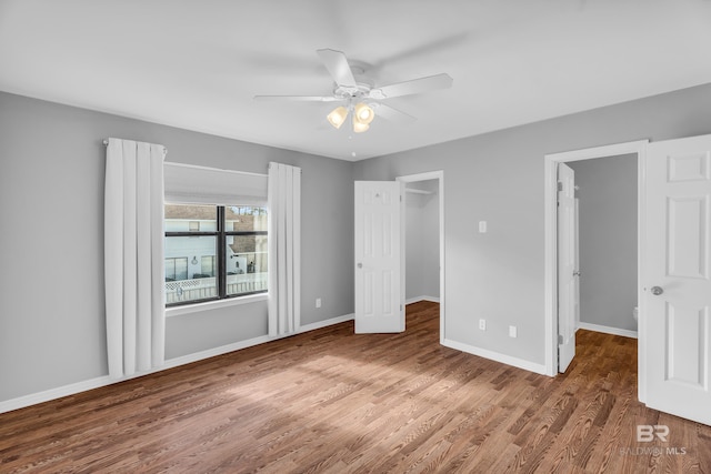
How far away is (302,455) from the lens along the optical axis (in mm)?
2115

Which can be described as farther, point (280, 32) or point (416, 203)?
point (416, 203)

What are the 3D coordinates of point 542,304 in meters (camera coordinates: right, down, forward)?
(1.84, 0.66, 3.32)

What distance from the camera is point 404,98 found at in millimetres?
2746

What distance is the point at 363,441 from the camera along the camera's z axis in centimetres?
226

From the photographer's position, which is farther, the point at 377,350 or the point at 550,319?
the point at 377,350

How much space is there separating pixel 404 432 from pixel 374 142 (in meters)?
3.09

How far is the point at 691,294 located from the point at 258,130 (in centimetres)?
398

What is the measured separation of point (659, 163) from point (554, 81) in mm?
1013

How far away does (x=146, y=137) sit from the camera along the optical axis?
10.9 feet

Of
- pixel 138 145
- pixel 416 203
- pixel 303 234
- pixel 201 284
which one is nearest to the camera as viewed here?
pixel 138 145

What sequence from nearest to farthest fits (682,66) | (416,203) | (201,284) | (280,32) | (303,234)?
(280,32), (682,66), (201,284), (303,234), (416,203)

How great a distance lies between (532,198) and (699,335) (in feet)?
5.29

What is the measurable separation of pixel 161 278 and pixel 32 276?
93 cm

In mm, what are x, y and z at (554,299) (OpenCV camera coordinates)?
(1930, 602, 3273)

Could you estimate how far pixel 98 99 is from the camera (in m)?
2.78

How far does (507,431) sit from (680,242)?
6.10 feet

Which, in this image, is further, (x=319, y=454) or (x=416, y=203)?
(x=416, y=203)

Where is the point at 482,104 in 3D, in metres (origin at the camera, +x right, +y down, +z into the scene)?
(1.09, -1.13, 2.90)

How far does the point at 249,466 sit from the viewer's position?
2.02 metres

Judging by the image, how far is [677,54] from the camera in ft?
6.81

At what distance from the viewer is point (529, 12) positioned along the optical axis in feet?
5.48

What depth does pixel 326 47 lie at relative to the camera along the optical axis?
6.40 ft
